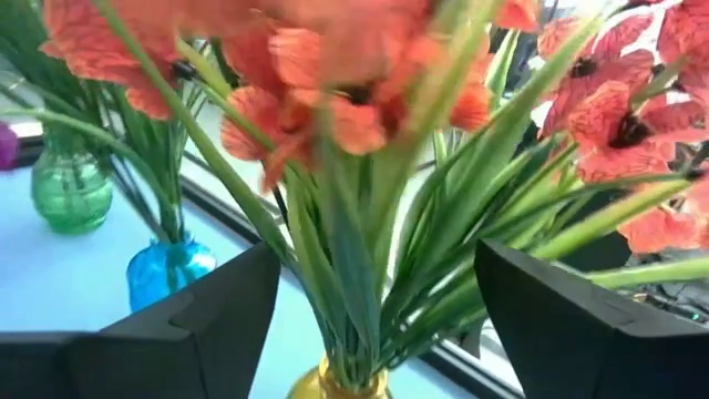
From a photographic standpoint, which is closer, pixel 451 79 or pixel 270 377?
pixel 451 79

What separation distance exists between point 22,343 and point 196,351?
0.03 metres

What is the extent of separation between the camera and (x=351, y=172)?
0.09m

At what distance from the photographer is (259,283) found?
3.31 inches

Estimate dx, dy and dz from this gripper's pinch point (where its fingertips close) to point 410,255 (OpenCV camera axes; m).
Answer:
(0.009, 0.002, 0.014)

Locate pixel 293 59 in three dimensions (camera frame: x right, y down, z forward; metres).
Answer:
(-0.013, -0.030, 0.079)

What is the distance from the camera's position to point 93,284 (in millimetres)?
347

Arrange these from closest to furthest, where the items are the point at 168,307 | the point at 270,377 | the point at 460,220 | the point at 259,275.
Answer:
1. the point at 168,307
2. the point at 259,275
3. the point at 460,220
4. the point at 270,377

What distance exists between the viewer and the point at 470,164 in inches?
4.19

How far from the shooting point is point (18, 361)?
0.03m

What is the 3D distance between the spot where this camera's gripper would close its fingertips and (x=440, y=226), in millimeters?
21

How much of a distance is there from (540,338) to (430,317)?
0.182ft

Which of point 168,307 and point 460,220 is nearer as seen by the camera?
point 168,307

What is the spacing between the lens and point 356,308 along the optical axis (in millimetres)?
118

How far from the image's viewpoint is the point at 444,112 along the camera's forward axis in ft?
0.29

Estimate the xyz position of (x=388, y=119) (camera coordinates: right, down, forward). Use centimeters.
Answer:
(0.9, -1.9, 8.8)

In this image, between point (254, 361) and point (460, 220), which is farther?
point (460, 220)

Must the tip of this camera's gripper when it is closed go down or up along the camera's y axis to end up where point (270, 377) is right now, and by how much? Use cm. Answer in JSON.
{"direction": "down", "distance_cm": 13.2}

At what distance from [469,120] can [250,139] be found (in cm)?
5.7

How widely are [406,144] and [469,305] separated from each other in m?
0.07

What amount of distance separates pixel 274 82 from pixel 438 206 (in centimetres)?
6.3

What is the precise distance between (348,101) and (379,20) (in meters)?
0.02

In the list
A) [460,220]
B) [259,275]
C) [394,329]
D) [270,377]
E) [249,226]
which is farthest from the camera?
[249,226]

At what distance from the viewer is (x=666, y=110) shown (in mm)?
94

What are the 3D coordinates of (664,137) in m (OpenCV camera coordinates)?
(0.081, -0.015, 0.093)

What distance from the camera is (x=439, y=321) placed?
130 millimetres

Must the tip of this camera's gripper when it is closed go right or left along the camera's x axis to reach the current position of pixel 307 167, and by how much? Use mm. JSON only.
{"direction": "left", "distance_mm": 22}
